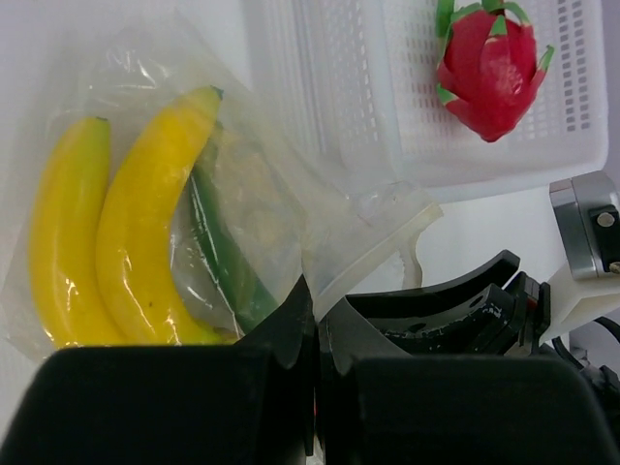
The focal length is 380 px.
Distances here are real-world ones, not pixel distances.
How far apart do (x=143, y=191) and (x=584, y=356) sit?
724 millimetres

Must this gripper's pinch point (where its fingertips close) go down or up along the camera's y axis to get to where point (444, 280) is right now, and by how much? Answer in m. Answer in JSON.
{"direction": "down", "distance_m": 0.034}

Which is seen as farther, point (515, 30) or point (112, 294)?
point (515, 30)

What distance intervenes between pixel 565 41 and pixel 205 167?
440 millimetres

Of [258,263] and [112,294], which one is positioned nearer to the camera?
[112,294]

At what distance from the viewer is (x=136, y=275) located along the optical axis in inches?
7.85

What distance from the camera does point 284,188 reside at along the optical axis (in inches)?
12.30

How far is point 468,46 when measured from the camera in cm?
35.7

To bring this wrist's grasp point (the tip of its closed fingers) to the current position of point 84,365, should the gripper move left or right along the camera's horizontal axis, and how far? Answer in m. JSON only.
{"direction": "left", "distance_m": 0.022}

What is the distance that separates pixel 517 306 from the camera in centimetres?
16.6

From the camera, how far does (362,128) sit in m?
0.28

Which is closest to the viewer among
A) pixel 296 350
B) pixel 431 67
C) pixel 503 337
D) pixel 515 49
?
pixel 296 350

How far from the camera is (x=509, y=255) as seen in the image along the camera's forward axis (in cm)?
21.2

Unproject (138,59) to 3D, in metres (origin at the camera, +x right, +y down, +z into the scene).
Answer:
(-0.122, -0.120, 0.259)

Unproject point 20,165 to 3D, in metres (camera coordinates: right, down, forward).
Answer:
(-0.177, -0.041, 0.225)

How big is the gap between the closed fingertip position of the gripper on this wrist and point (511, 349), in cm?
8.8

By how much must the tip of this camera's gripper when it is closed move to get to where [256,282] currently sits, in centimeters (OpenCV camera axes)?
(-4.3, 1.6, 12.2)

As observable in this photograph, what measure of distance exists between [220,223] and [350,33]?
0.545ft

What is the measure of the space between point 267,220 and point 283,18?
6.90 inches

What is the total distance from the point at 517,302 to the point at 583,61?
0.40 m

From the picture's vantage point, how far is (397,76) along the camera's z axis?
387 millimetres

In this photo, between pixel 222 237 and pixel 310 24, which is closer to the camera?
pixel 222 237

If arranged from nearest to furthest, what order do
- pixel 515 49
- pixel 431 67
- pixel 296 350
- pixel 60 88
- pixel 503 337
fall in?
pixel 296 350 < pixel 503 337 < pixel 60 88 < pixel 515 49 < pixel 431 67

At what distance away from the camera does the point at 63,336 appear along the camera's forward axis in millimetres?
188

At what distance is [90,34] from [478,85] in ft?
1.05

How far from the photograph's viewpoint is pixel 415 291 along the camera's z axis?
0.24 metres

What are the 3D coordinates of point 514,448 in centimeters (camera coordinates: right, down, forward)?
(1.5, 1.7, 2.9)
